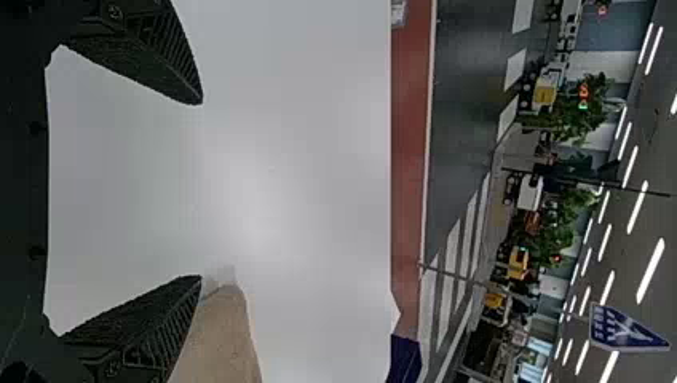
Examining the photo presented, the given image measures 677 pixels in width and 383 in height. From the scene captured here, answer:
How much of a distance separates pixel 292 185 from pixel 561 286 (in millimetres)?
11936

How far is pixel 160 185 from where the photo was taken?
27.1 centimetres

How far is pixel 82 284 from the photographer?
23.8 cm

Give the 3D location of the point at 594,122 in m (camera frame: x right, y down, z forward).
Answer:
(5.976, -1.589, 7.989)

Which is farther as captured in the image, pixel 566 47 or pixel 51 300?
pixel 566 47

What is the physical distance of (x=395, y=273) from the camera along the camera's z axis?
10.736 feet

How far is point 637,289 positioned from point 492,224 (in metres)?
2.480

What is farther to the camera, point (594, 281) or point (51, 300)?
point (594, 281)

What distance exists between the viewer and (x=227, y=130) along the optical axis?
1.028ft

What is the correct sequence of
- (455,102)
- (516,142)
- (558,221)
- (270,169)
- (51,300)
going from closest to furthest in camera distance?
(51,300) → (270,169) → (455,102) → (516,142) → (558,221)

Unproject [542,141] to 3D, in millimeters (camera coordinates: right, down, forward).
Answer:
(5146, -1237, 8692)

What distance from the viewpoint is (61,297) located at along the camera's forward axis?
228mm

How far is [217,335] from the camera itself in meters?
0.337

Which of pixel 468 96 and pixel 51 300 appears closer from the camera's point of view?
pixel 51 300

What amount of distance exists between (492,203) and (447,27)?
14.331ft

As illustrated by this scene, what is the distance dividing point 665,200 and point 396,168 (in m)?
5.694

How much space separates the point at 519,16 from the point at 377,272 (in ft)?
22.290

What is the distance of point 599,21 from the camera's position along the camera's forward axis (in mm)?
9816

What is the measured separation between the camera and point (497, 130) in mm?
5897

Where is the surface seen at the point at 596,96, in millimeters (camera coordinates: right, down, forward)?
(6150, -2235, 8169)

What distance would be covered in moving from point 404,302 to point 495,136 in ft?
12.092

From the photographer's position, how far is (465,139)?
14.266ft

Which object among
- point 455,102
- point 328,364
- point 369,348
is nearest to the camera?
point 328,364
